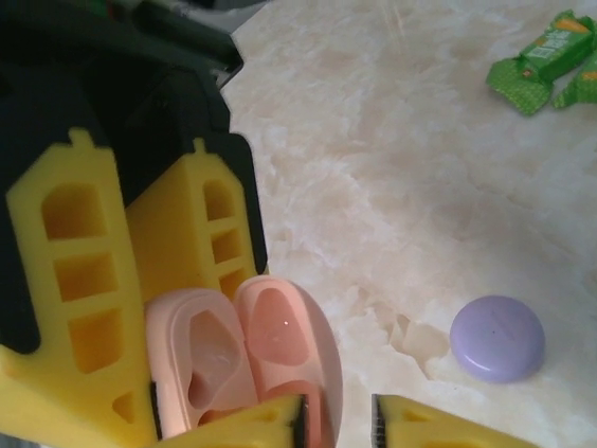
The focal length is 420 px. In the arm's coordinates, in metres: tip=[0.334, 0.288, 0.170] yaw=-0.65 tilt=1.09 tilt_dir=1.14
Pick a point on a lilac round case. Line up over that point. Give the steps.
Lilac round case: pixel (498, 338)
Going straight down, the gripper lands at: (341, 416)
Offset right in the picture ≈ 0.037 m
Offset up in the picture ≈ 0.066 m
Picture right, in the arm's axes = (cos(yaw), sin(yaw)) = (cos(-0.65), sin(-0.65)) = (0.796, -0.605)
Picture up, in the arm's axes = (-sin(yaw), cos(yaw)) = (0.605, 0.796)
Move = offset right × picture right + offset up × picture up = 0.037 × (0.796, -0.605) + 0.066 × (0.605, 0.796) = (0.069, 0.030) m
New position = tip + move = (0.334, 0.288) + (0.069, 0.030) = (0.403, 0.318) m
Distance to move = √(0.069² + 0.030²) = 0.075 m
Lined up already (within 0.02 m)? 0.075 ≥ 0.02, so no
